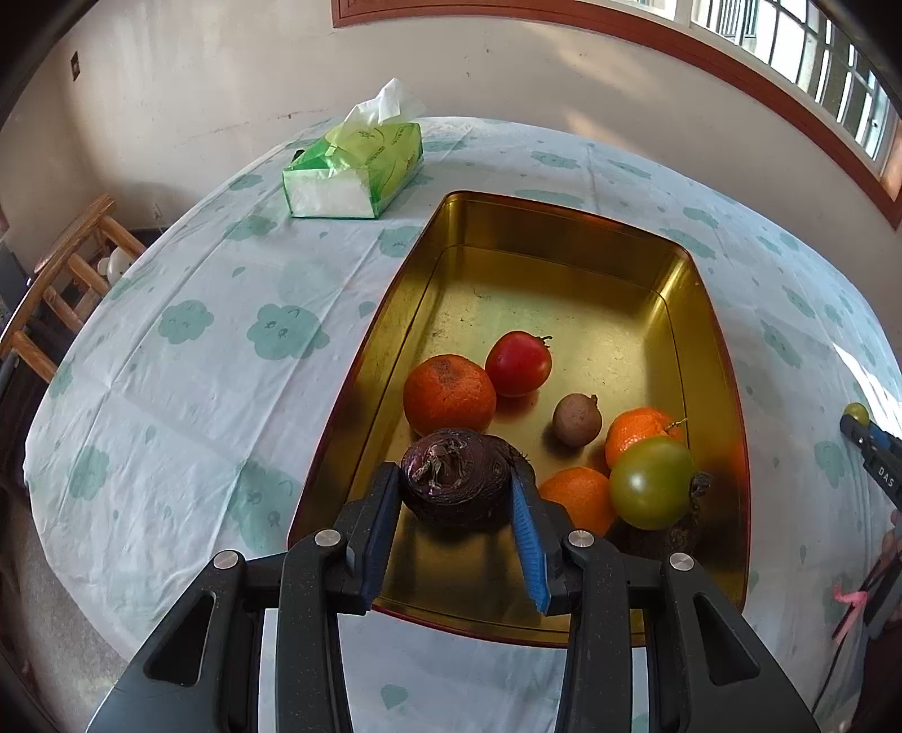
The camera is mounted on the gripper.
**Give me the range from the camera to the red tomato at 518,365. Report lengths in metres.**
0.165

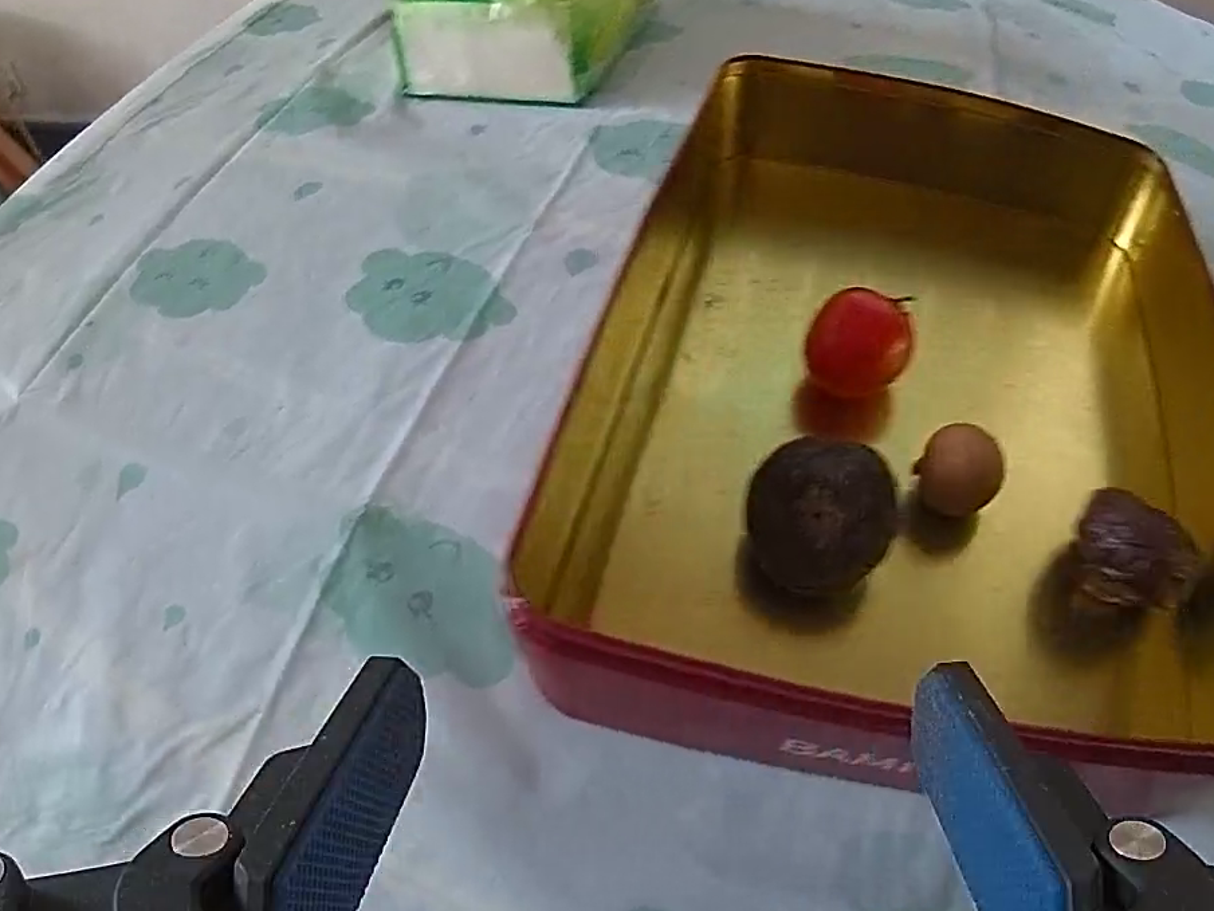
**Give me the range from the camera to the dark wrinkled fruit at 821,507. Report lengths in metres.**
0.194

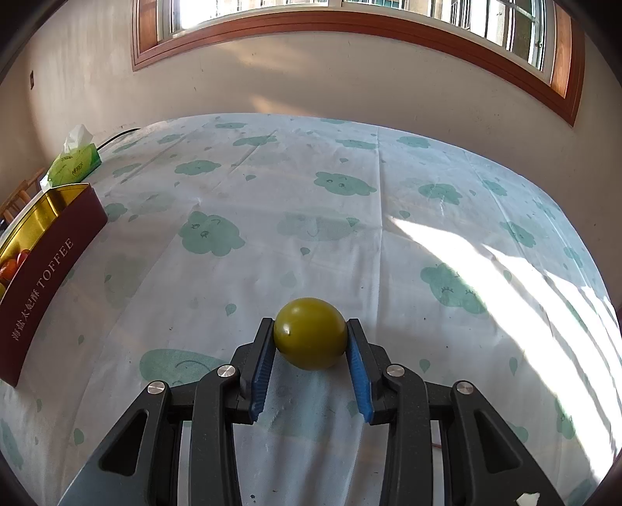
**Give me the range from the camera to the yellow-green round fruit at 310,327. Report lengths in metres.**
0.102

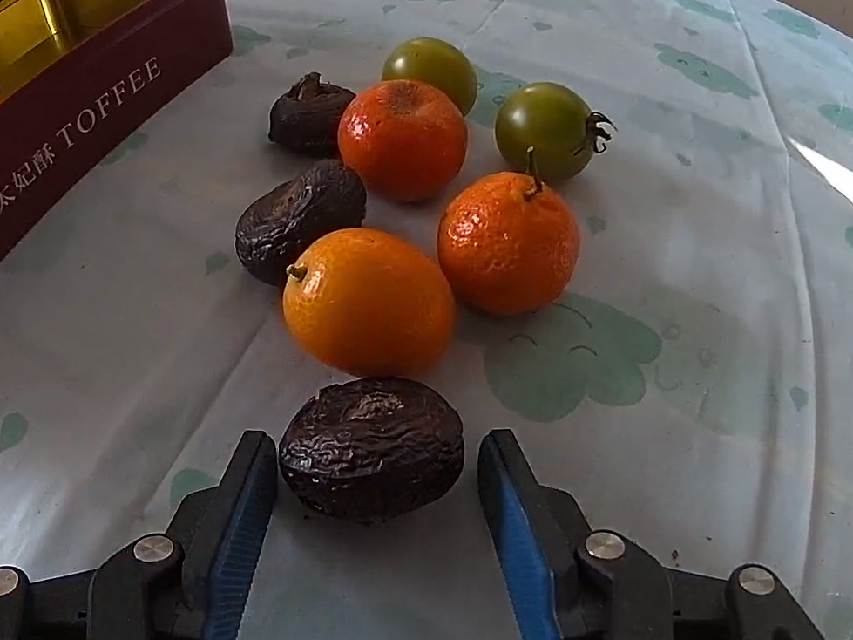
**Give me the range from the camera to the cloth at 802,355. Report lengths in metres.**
0.137

